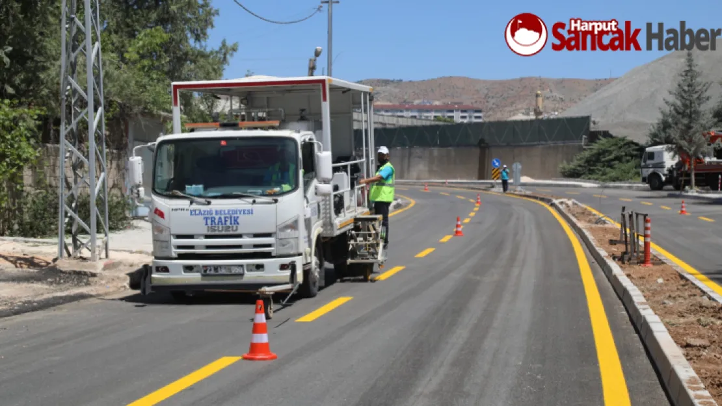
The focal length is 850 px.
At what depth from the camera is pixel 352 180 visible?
1507 cm

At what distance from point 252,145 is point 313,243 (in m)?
1.67

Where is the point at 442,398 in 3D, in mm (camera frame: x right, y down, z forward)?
(636, 1525, 6602)

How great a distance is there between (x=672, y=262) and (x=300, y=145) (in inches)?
345

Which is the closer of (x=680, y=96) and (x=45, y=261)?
(x=45, y=261)

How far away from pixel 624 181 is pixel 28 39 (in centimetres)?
5053

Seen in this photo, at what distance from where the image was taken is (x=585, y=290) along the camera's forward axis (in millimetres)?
13125

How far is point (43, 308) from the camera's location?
11.9 m

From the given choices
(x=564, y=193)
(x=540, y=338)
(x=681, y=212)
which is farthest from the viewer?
(x=564, y=193)

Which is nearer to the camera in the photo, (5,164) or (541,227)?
(5,164)

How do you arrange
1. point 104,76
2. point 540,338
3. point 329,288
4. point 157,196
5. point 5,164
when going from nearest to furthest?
point 540,338 < point 157,196 < point 329,288 < point 5,164 < point 104,76

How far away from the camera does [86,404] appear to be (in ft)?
21.0

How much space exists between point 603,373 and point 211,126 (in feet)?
23.0

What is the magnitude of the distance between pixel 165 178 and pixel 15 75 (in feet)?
50.3

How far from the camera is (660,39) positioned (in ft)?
109

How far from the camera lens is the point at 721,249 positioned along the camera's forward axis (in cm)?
2038

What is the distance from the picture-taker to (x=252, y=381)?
7.09 metres

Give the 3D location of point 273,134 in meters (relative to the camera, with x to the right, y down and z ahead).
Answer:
(-1.22, -0.95, 11.77)

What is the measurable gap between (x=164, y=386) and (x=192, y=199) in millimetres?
4668

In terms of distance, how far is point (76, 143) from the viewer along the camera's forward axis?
603 inches

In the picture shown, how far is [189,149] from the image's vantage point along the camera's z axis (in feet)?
38.5

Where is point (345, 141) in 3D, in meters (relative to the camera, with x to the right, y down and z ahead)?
(-0.28, -1.10, 15.09)
